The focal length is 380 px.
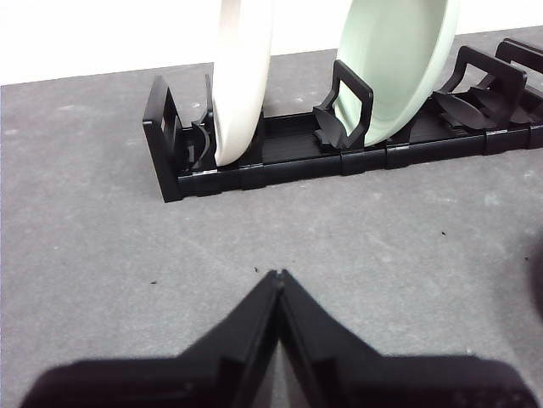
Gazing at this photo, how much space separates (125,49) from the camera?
0.675m

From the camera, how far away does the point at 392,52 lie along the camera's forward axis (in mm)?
383

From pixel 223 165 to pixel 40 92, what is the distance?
1.486ft

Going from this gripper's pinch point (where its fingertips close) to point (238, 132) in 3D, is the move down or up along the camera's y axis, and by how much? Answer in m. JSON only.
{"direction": "up", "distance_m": 0.087}

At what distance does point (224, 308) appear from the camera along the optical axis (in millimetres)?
251

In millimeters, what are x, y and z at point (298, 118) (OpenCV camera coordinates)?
(23, -98, 440)

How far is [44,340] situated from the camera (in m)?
0.239

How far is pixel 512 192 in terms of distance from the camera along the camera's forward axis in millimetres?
334

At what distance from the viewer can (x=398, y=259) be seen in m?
0.277

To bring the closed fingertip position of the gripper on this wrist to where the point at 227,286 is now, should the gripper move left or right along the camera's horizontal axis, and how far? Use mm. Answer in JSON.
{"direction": "left", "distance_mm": 36}

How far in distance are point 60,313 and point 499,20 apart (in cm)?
86.7

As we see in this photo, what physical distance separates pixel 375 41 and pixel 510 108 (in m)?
0.151

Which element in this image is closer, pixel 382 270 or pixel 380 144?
pixel 382 270

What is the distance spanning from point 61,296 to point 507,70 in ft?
1.400

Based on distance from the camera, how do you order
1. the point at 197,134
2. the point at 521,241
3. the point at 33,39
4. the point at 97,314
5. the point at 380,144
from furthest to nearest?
the point at 33,39
the point at 197,134
the point at 380,144
the point at 521,241
the point at 97,314

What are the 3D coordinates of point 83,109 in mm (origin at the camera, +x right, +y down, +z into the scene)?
(-276, -135, 550)

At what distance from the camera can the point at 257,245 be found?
0.297 meters

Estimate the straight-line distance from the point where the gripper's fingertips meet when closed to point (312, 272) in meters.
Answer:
0.152

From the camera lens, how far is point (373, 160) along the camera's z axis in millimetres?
368

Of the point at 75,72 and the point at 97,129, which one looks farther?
the point at 75,72

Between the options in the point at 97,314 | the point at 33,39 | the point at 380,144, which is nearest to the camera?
the point at 97,314

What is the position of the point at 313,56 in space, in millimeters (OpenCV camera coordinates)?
(64, -265, 691)

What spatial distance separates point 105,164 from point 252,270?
0.769 ft

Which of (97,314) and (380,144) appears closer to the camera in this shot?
(97,314)

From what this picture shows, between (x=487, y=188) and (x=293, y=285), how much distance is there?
29.0 cm

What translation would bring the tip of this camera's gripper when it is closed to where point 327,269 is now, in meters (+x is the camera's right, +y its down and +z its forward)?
(0.035, 0.016, 0.151)

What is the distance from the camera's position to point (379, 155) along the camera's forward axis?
0.365 m
